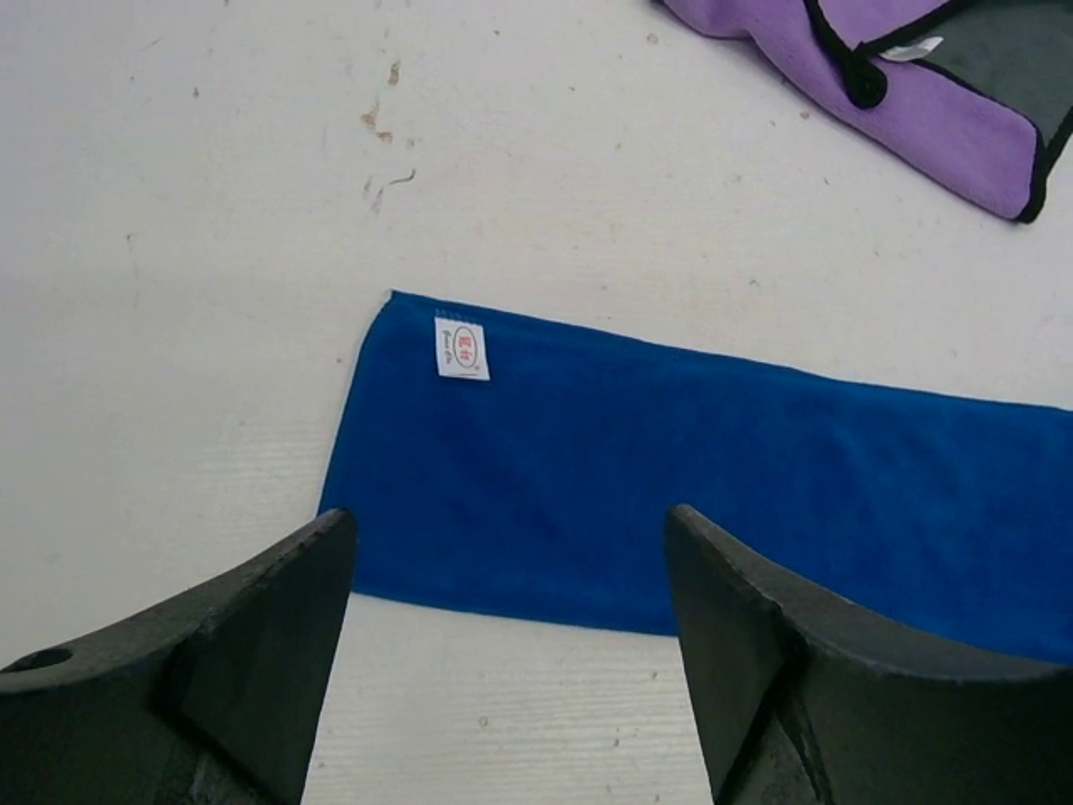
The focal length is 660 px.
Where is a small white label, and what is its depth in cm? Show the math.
Position in the image: (460, 339)
Opposite edges: (460, 323), (463, 378)
Apparent size = sqrt((463 - 460)**2 + (378 - 323)**2) = 55 px
Real size ~ 3.0 cm
Distance = focal length * real size / apparent size = 660 * 3.0 / 55 = 36.0 cm
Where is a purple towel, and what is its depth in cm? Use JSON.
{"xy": [974, 113], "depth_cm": 42.0}
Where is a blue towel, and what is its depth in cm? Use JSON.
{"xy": [512, 493], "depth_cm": 32.4}
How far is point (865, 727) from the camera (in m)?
0.060
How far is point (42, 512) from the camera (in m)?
0.294
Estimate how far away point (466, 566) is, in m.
0.314
